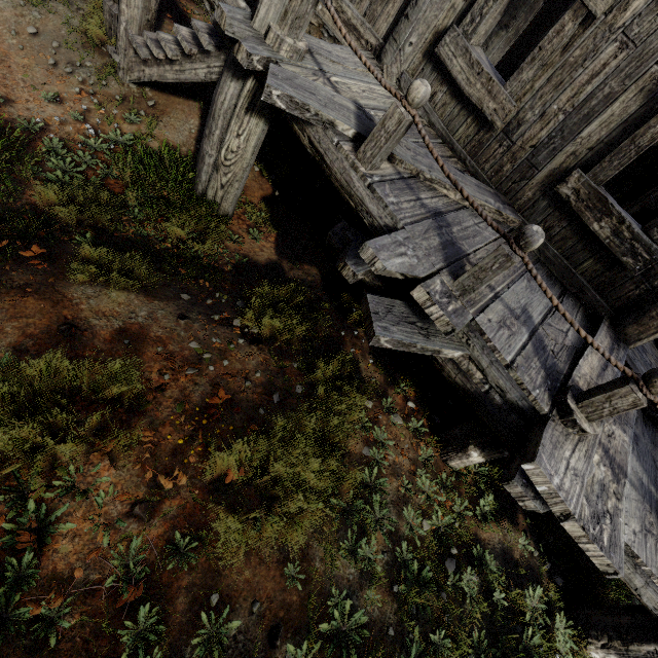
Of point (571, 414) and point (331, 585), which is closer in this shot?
point (331, 585)

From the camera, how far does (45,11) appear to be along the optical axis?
4879mm

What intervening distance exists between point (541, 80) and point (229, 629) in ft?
19.8

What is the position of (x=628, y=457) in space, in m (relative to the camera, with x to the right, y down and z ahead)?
(3.16, 1.35, 3.47)

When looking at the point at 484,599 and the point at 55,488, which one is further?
the point at 484,599

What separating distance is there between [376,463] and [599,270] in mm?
3682

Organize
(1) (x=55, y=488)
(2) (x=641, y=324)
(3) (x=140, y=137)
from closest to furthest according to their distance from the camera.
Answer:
(1) (x=55, y=488) → (2) (x=641, y=324) → (3) (x=140, y=137)

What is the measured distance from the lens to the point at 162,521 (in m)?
2.26

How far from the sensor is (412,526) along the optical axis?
320cm

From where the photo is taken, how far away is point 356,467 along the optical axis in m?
3.02

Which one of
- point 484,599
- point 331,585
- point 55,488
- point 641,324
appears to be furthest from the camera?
point 641,324

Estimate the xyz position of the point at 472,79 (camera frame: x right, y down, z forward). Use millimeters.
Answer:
(1827, -3176, 4191)

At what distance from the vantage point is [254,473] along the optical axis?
2734 millimetres

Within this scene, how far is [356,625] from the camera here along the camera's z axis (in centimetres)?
244

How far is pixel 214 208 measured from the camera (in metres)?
4.79

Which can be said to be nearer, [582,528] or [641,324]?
[582,528]

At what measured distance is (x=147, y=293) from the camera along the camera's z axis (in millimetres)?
3350

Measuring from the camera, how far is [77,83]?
4883 mm

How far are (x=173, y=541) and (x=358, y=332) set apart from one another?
3.07 meters

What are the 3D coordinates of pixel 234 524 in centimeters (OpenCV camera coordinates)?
(-64, 134, 225)

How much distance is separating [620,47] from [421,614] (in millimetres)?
5813

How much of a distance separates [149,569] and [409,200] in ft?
12.0

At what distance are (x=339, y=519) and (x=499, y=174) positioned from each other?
4578 millimetres
